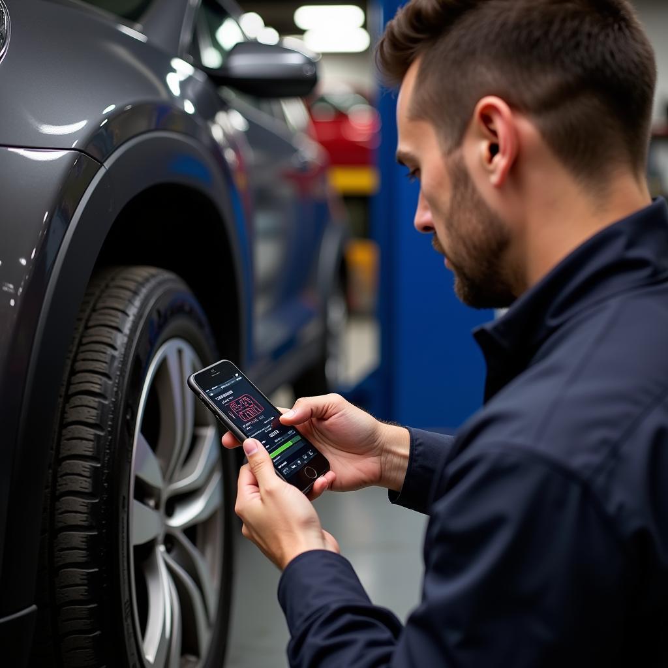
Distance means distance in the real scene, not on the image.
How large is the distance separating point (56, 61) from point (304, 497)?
2.01 feet

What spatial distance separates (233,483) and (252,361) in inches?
18.2

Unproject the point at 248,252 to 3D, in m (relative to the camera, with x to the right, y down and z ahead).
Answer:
(-0.18, -0.17, 1.78)

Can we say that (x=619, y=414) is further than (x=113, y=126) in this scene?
No

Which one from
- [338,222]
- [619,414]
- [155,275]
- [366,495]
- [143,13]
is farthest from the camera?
[338,222]

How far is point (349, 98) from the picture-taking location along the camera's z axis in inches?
329

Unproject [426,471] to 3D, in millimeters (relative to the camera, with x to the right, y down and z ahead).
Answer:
(123, 182, 1129)

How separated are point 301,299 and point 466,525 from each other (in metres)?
2.07

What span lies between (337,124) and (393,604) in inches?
268

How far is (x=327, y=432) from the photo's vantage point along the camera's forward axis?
1151 mm

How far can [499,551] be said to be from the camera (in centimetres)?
60

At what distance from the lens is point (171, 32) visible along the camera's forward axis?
1626 millimetres

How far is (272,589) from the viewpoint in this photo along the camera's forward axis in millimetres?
1968

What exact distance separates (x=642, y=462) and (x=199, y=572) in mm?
877

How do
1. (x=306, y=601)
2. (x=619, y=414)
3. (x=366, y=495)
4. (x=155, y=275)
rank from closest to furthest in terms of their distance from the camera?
(x=619, y=414) < (x=306, y=601) < (x=155, y=275) < (x=366, y=495)

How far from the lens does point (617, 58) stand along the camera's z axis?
0.75m

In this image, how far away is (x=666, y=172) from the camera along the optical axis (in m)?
12.1

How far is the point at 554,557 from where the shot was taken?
59 cm

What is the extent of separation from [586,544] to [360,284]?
674 cm

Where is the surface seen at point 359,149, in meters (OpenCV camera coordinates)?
(0.24, -1.77, 8.14)

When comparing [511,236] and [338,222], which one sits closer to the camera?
[511,236]

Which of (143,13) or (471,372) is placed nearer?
(143,13)

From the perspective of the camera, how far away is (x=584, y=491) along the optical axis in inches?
23.1
